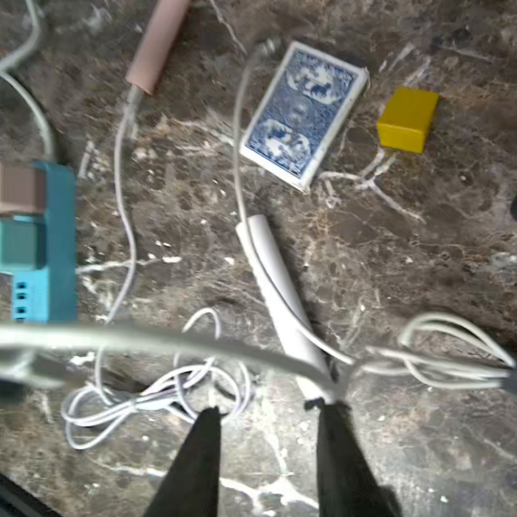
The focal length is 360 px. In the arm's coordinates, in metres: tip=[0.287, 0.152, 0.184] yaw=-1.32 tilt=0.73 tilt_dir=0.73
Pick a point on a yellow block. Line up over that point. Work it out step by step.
Yellow block: pixel (403, 125)
Where the gripper would land: (358, 340)
Error right in the picture ~ 0.038 m
Error up in the picture ~ 0.129 m
Picture right, in the arm's axes = (cos(yaw), sin(yaw)) = (cos(-1.32), sin(-1.32)) = (0.248, -0.969)
Picture up, in the arm's axes = (-sin(yaw), cos(yaw)) = (0.969, 0.248)
Move = error right * picture right + error up * picture up = 0.038 * (0.248, -0.969) + 0.129 * (0.969, 0.248) = (0.134, -0.005) m
Target = tip + move = (0.287, 0.152) + (0.134, -0.005) = (0.421, 0.147) m
Length of the move = sqrt(0.134**2 + (-0.005)**2) = 0.134 m
Lined up before moving (within 0.02 m)? 0.134 >= 0.02, so no
